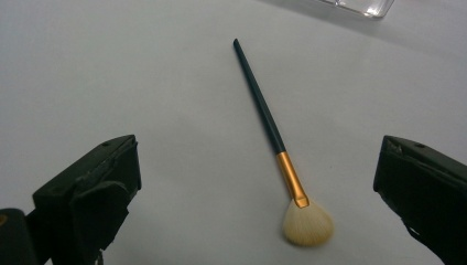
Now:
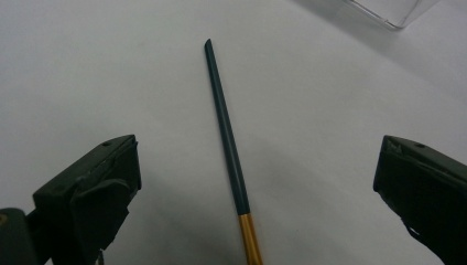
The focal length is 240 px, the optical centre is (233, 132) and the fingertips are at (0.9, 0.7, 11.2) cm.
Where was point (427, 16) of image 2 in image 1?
[399, 9]
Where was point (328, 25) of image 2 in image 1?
[326, 23]
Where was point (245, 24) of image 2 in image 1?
[261, 28]
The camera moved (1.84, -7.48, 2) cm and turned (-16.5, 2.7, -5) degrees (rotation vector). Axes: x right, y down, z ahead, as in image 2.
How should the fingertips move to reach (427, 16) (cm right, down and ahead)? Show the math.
Same point in image 1: (399, 9)
Lens distortion: small
Without the rotation = (399, 9) rotated by (16.5, -2.7, 5) degrees = (430, -70)
Shift in y = -70 - 16 = -86 px
Pixels from centre = -70 - 132 = -202 px
Depth = (focal length × move down - pixels from centre × move ahead) / shift = (240 × (-7.48) - (-202) × 2) / (-86) = (-1795.2 - (-404)) / (-86) = -1391.2 / (-86) = 16.2 cm
Right of the camera = (x - centre x) × depth / focal length = (427 - 233) × 16.2 / 240 = 13.1 cm
Down from the camera = (y - centre y) × depth / focal length = (16 - 132) × 16.2 / 240 = -7.8 cm
Offset = (right, down, depth) - fingertips = (13.1, -7.8, 16.2) - (0.9, 0.7, 11.2) = (12.2, -8.5, 5.0) cm
Between the fingers? no
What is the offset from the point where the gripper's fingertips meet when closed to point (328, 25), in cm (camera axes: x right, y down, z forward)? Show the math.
Same point in image 1: (326, 23)
Lens distortion: small
Without the rotation = (326, 23) rotated by (16.5, -2.7, 5) degrees = (344, -62)
Shift in y = -62 - 25 = -87 px
Pixels from centre = -62 - 132 = -194 px
Depth = (focal length × move down - pixels from centre × move ahead) / shift = (240 × (-7.48) - (-194) × 2) / (-87) = (-1795.2 - (-388)) / (-87) = -1407.2 / (-87) = 16.2 cm
Right of the camera = (x - centre x) × depth / focal length = (328 - 233) × 16.2 / 240 = 6.4 cm
Down from the camera = (y - centre y) × depth / focal length = (25 - 132) × 16.2 / 240 = -7.2 cm
Offset = (right, down, depth) - fingertips = (6.4, -7.2, 16.2) - (0.9, 0.7, 11.2) = (5.5, -7.9, 5.0) cm
Between the fingers? no
